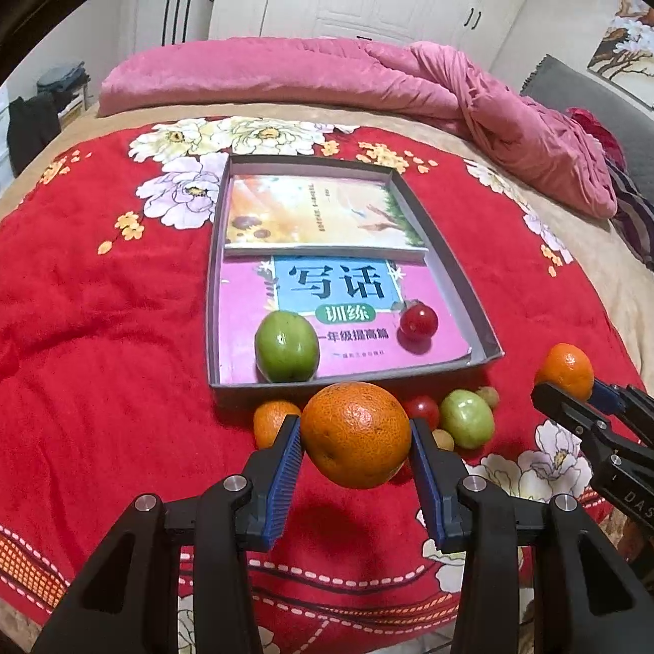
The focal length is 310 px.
If the column index for the apple at column 287, row 346 were accidentally copied from the tomato at column 419, row 322, would it be too large or too small, with columns numbered left to right?
(A) too large
(B) too small
A
Would it be wrong to deny that the apple at column 287, row 346 is to the right of the tomato at column 419, row 322, from the camera's perspective?
(A) no
(B) yes
A
Suppose the tray at column 471, row 301 gets nudged to the left in the picture; would it end up more centred?
(A) yes
(B) no
A
